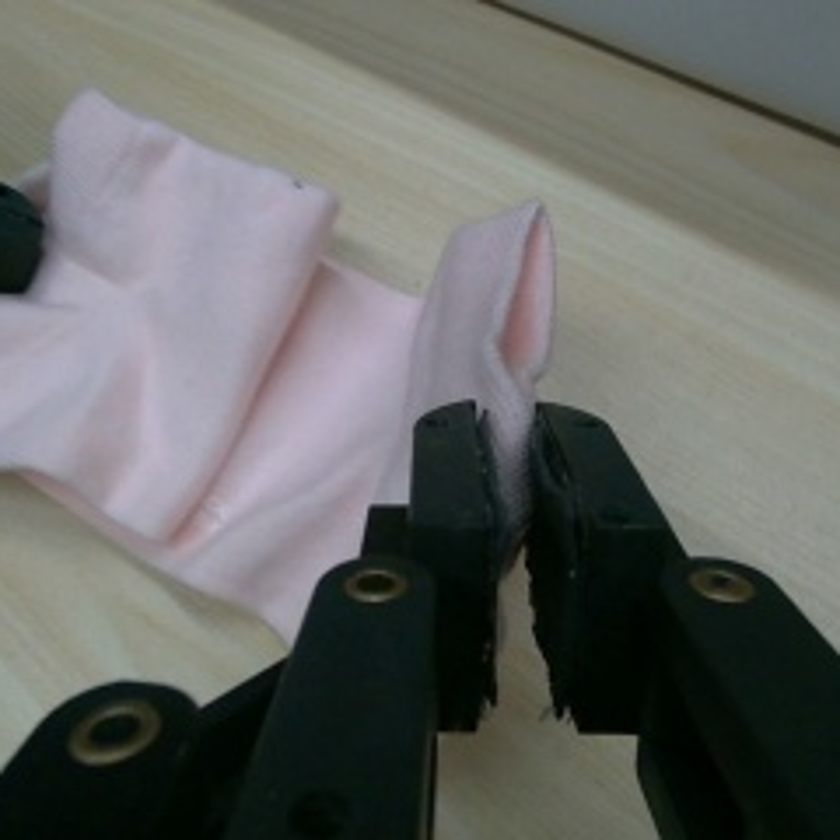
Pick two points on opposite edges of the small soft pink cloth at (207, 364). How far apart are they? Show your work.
True size ≈ 8.7 cm
Opposite edges: (157, 566), (256, 169)
Size in pixels = √((256 − 157)² + (566 − 169)²) = 409 px
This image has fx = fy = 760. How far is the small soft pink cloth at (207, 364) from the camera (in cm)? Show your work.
Depth = focal length × true size ÷ size in pixels = 760 × 8.7 ÷ 409 = 16.2 cm
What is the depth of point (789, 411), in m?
0.160
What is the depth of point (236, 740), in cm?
6.3
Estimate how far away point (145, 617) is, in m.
0.153
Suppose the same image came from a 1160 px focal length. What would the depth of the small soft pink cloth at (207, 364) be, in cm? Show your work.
Depth = focal length × true size ÷ size in pixels = 1160 × 8.7 ÷ 409 = 24.7 cm
